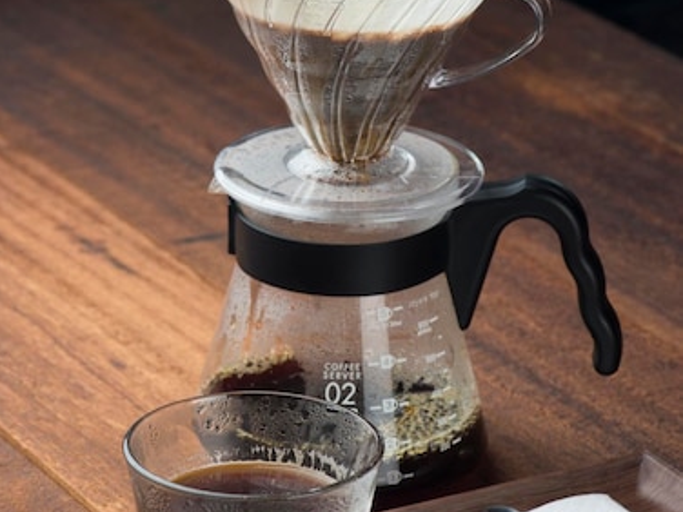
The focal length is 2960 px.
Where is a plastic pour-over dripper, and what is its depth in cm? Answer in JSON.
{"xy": [355, 22], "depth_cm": 111.6}
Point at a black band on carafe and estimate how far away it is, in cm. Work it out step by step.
Location: (336, 260)
Edges: (229, 251), (444, 267)
Apparent size = √((444 - 229)² + (267 - 251)²) = 216 px
Physical size ≈ 8.4 cm
Depth = focal length × physical size / apparent size = 2960 × 8.4 / 216 = 115.1 cm
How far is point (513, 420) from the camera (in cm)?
125.0
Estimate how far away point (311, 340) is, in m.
1.163
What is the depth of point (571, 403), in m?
1.266
